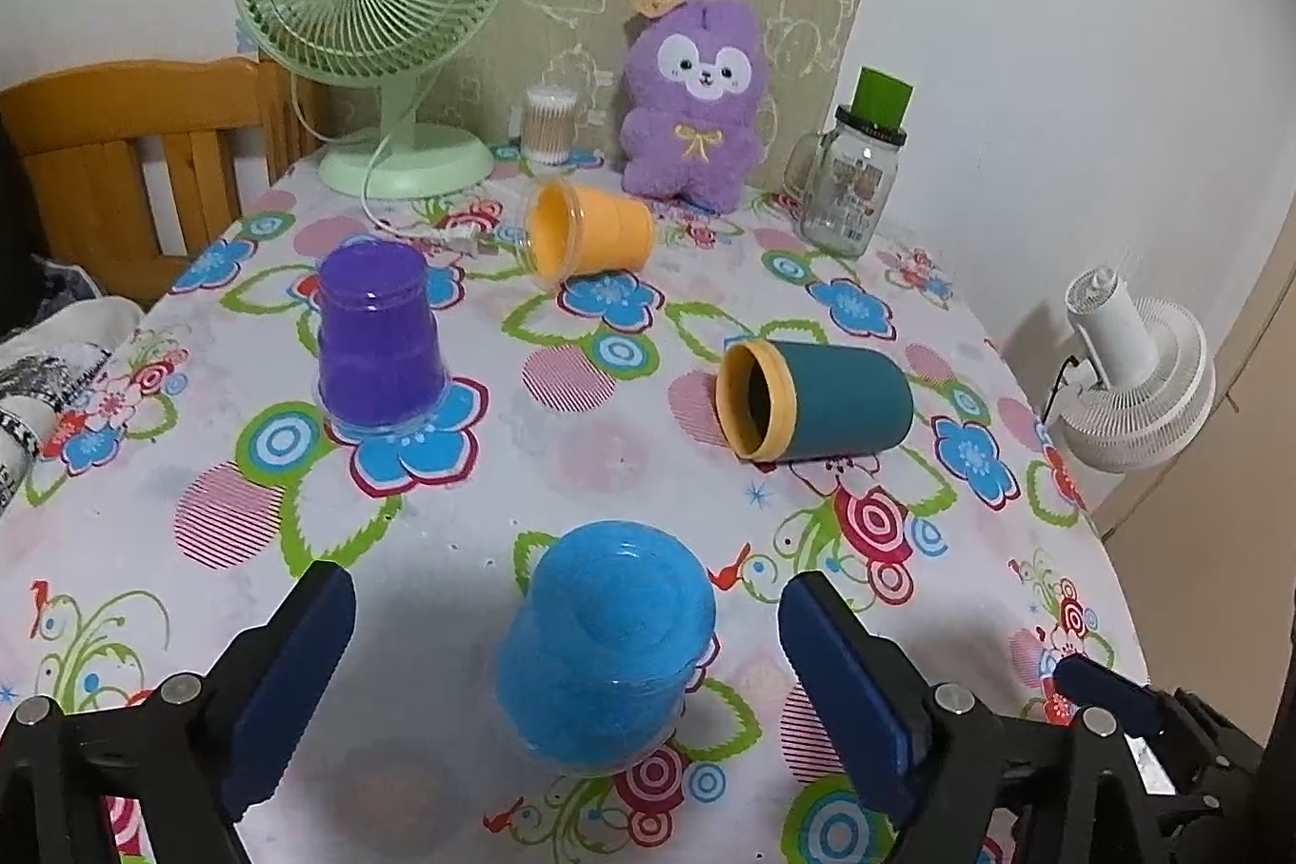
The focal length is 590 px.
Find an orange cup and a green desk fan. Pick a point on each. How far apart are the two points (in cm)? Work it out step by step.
Orange cup: pixel (587, 231), depth ≈ 36.6 cm
Green desk fan: pixel (377, 2), depth ≈ 33.1 cm
Difference in the image plane ≈ 23.0 cm
Depth difference = 36.6 - 33.1 = 3.5 cm
Distance = sqrt(difference in the image plane^2 + depth difference^2) = sqrt(23.0^2 + 3.5^2) = 23.3 cm
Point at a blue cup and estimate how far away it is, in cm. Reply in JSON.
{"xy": [606, 650], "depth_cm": 14.5}
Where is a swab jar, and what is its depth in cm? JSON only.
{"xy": [548, 126], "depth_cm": 55.1}
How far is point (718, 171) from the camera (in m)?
0.512
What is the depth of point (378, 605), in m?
0.225
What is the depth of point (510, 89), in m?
0.570
